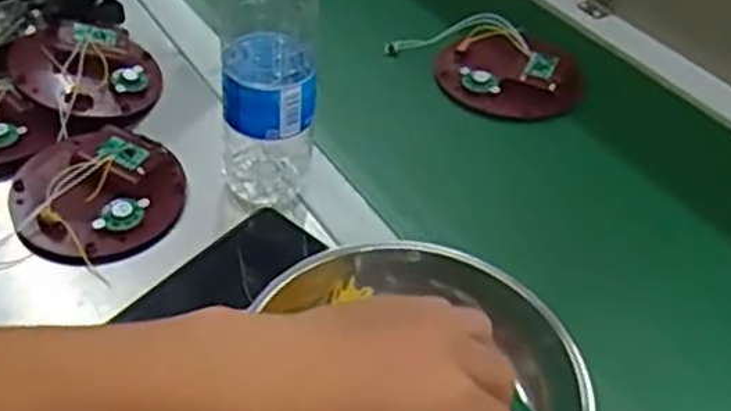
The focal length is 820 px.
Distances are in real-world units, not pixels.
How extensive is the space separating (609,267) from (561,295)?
7.0 cm

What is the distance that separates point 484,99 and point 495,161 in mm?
301

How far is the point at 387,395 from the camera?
1.170ft

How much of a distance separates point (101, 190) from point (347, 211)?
0.179 meters

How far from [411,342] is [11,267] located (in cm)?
32.1

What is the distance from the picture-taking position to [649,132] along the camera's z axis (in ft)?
3.051

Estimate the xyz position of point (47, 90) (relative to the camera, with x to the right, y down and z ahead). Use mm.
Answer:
(-249, -89, 622)

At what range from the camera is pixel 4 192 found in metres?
0.578

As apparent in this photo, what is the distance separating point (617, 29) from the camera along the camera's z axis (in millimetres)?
798

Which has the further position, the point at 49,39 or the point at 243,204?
the point at 49,39

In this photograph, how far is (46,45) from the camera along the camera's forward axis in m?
0.663

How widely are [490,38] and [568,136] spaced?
0.907 ft

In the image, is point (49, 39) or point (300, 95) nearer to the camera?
point (300, 95)

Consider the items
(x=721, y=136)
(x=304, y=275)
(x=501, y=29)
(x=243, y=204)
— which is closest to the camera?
(x=304, y=275)

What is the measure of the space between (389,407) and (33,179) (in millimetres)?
354

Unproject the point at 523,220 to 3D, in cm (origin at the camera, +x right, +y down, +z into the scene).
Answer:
(19.1, 1.6, 103.1)

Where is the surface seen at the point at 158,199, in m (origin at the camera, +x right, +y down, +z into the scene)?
(-0.145, -0.004, 0.569)

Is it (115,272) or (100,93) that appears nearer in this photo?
(115,272)

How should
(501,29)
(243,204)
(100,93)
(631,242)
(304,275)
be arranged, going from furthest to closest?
(631,242) → (501,29) → (100,93) → (243,204) → (304,275)

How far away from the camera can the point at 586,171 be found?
992 mm

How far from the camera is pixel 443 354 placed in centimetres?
35.9

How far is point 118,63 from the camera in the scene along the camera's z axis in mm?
666

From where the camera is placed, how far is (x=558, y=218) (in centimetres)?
103.0
